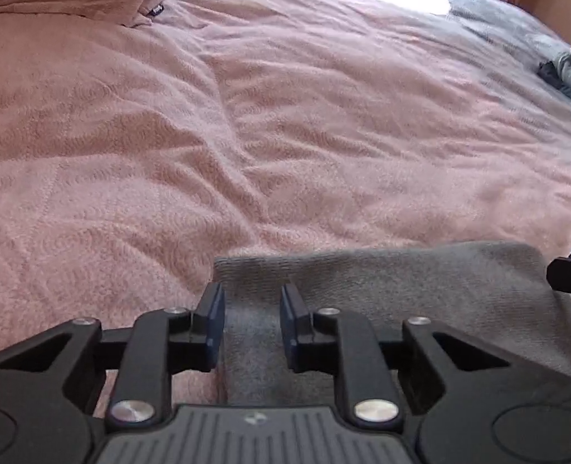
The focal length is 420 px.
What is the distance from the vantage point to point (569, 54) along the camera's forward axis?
684mm

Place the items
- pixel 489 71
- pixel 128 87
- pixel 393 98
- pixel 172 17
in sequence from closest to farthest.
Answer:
1. pixel 128 87
2. pixel 393 98
3. pixel 172 17
4. pixel 489 71

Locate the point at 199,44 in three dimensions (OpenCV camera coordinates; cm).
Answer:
(-10.1, -22.2, 44.9)

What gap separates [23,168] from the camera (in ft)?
0.815

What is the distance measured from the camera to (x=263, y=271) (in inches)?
6.95

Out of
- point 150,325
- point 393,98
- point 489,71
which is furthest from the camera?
point 489,71

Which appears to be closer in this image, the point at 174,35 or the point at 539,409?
the point at 539,409

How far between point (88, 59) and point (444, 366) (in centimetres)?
39.4

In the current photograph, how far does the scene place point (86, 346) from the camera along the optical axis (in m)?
0.080

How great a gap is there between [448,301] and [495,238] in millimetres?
132

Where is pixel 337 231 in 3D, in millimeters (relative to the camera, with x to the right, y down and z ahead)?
(34, 0, 268)

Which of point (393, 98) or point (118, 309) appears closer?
point (118, 309)

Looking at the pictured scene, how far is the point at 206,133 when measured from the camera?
31.6 cm

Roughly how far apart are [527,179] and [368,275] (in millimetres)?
292

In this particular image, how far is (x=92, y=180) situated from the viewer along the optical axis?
0.252 metres

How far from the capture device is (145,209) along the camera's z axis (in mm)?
231

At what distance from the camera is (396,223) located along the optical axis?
0.278 m

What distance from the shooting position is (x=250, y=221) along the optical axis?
265mm

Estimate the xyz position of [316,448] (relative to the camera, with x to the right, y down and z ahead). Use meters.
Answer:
(0.005, 0.032, 0.056)

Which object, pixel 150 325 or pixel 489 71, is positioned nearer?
pixel 150 325

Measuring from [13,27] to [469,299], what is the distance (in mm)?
537

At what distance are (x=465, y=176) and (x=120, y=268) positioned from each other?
0.995 feet

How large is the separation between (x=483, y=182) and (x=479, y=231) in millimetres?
85
